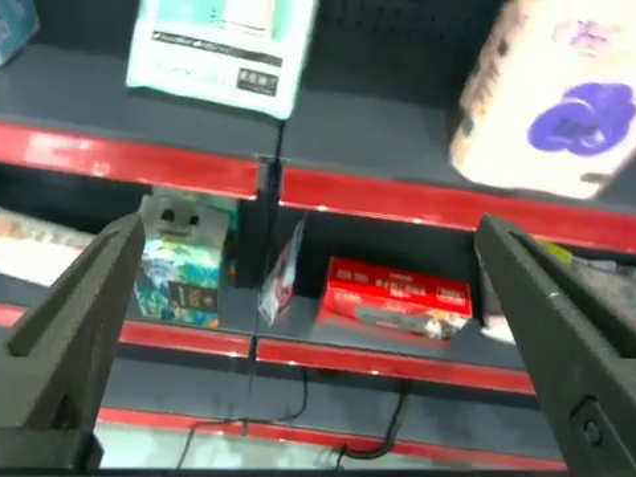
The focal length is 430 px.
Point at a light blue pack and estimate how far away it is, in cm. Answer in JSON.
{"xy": [217, 48], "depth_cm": 44.3}
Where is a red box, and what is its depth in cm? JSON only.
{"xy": [418, 304], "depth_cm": 69.5}
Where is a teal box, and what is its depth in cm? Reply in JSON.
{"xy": [179, 280], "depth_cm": 62.6}
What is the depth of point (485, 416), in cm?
109.6
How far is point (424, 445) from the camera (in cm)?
104.5
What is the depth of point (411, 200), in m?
0.441
